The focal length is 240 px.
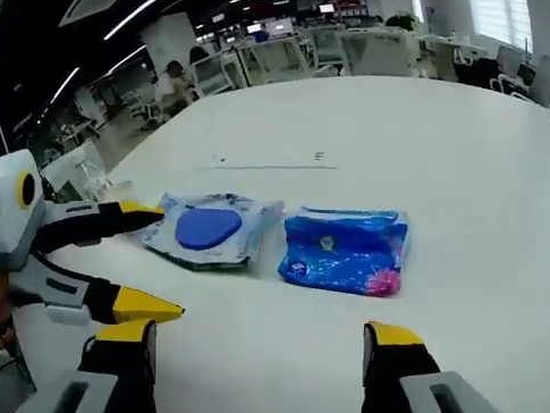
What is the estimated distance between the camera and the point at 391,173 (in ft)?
1.099

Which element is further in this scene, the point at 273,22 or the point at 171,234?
the point at 273,22

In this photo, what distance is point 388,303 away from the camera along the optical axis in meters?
0.201

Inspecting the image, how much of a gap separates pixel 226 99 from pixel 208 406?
0.973m

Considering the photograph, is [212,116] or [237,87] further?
[237,87]

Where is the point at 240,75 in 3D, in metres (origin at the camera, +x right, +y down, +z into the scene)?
(-0.486, -2.035, 3.284)

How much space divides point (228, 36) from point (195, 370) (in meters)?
3.785

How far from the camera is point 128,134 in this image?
4.181 metres

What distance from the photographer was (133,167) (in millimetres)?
637

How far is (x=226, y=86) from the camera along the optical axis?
2.745 m

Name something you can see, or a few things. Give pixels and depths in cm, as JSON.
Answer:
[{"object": "white power strip", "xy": [269, 161], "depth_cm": 43.4}, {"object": "blue tissue packet", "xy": [346, 250], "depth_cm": 24.5}]

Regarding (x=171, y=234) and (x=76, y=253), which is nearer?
(x=171, y=234)

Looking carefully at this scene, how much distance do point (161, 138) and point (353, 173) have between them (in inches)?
26.64

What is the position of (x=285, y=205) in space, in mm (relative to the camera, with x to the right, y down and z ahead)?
(14, -1, 338)

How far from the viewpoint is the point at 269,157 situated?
0.447m

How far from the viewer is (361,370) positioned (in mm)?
161

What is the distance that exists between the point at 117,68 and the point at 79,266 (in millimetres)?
6030

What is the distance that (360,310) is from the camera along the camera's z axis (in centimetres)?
20.5
